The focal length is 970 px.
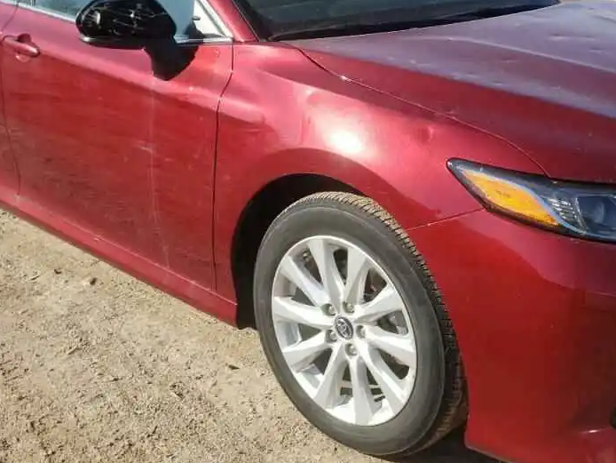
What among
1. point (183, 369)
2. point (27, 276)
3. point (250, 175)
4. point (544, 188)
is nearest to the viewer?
point (544, 188)

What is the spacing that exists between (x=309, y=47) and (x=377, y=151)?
54 cm

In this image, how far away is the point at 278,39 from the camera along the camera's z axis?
9.54 feet

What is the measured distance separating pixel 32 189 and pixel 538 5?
207cm

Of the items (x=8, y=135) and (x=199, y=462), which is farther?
(x=8, y=135)

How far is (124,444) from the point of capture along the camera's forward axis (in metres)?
2.92

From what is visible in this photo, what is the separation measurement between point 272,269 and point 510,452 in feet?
2.83

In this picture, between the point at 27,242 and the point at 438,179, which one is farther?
the point at 27,242

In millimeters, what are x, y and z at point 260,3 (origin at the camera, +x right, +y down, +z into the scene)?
(-152, -724, 3051)

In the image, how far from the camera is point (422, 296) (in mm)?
2427

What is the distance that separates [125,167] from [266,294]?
2.43 feet

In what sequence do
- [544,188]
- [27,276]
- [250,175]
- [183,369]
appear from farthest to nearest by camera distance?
[27,276], [183,369], [250,175], [544,188]

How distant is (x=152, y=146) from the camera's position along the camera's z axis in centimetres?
314

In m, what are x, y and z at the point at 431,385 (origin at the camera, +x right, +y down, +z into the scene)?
(0.32, 0.39, 2.49)

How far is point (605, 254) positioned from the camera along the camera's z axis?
216 centimetres

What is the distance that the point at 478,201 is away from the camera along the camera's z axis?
7.48 feet

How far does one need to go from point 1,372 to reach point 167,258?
681 mm

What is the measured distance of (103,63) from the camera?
3.28 m

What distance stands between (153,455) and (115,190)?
3.11 feet

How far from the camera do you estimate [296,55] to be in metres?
2.79

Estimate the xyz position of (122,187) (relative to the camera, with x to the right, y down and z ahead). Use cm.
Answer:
(-63, -15, 332)

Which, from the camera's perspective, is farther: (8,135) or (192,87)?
(8,135)

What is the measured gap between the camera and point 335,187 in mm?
2657
